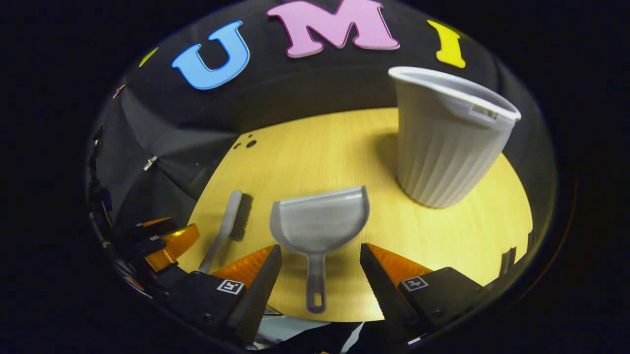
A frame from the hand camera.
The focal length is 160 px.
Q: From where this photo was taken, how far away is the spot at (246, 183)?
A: around 465 mm
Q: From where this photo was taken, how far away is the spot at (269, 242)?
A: around 313 mm
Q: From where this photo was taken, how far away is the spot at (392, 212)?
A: around 280 mm
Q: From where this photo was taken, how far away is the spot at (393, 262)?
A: around 100 mm
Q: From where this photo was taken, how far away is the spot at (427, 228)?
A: around 233 mm
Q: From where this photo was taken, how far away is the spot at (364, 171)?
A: around 370 mm
